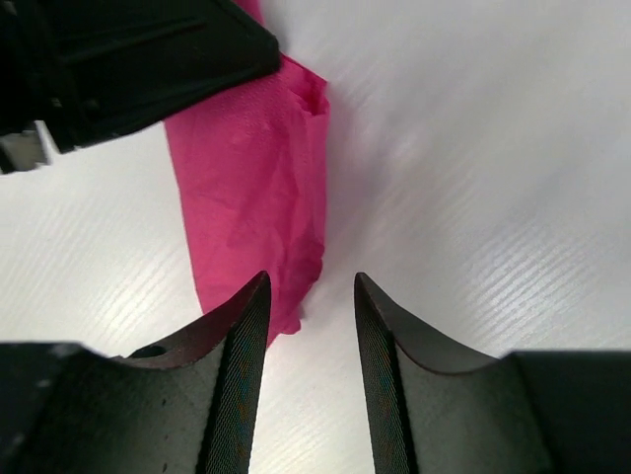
Not the pixel distance, the real one: how far is pixel [602, 106] from pixel [525, 112]? (Unit: meters) Leave out the unit. Answer: 0.023
From where this photo was taken, how far away is pixel [336, 226]? (Unit: meters) Leave out the unit. Answer: 0.167
What depth does the camera see pixel [61, 104] at? (Unit: meters) Leave out the unit. Answer: 0.099
Distance, pixel [336, 226] to pixel [308, 89]? (Unit: meters) Leave out the unit. Answer: 0.057
